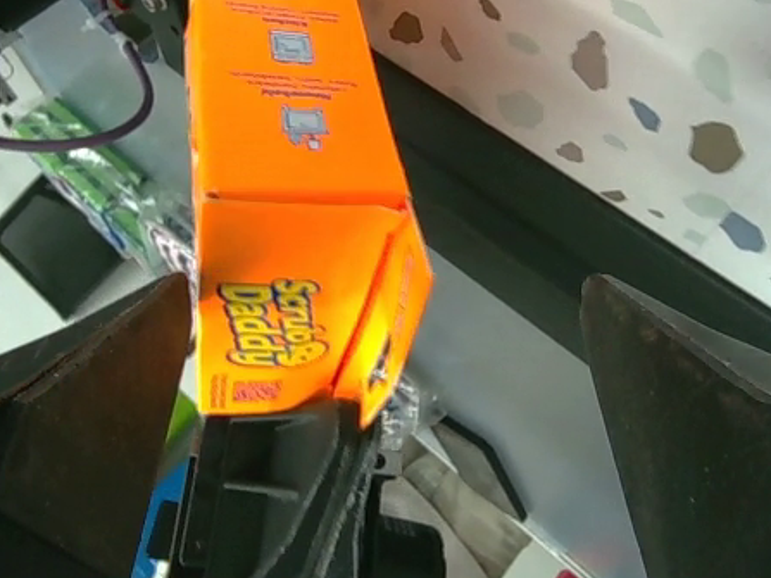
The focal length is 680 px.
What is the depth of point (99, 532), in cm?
10.2
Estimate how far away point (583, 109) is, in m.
0.208
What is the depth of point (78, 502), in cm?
9.6
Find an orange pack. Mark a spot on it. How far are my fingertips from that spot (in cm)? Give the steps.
Where the fingertips would meet: pixel (385, 282), depth: about 14.9 cm
Orange pack: pixel (311, 245), depth: about 14.3 cm
Ahead = object depth - fingertip depth = 14.3 - 14.9 = -0.6 cm
Right of the fingertips: about -1.5 cm
Down from the fingertips: about -0.8 cm
Distance = sqrt(ahead^2 + right^2 + down^2) = sqrt((-0.6)^2 + (-1.5)^2 + (-0.8)^2) = 1.8 cm
